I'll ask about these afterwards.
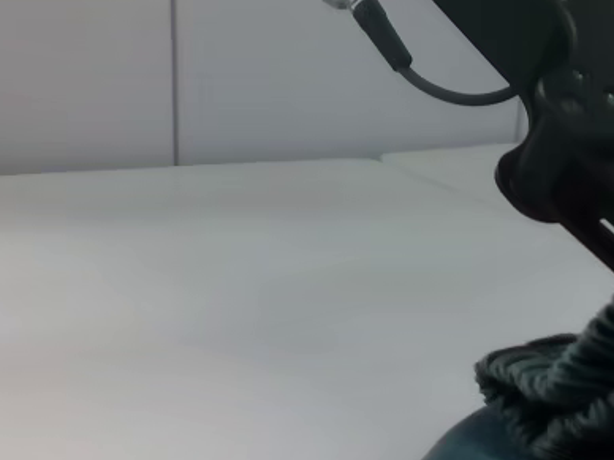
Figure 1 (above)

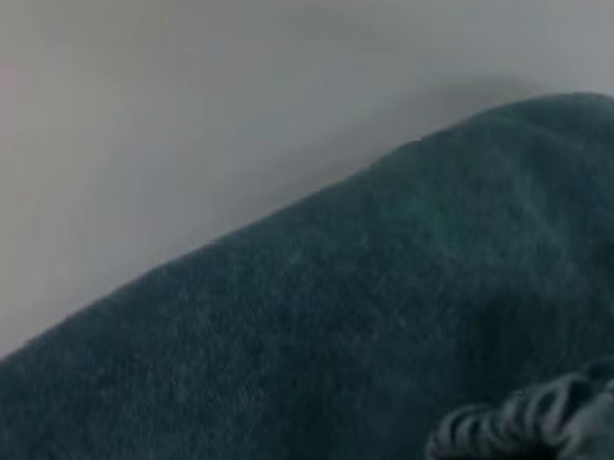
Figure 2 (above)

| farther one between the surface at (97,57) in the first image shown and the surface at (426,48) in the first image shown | The surface at (426,48) in the first image shown. |
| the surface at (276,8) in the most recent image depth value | 29.5 cm. |
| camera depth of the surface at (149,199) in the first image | 77.3 cm. |
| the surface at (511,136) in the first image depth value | 104.2 cm. |
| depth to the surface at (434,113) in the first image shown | 98.9 cm. |
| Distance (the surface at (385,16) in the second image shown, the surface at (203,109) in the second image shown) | 7.8 cm. |
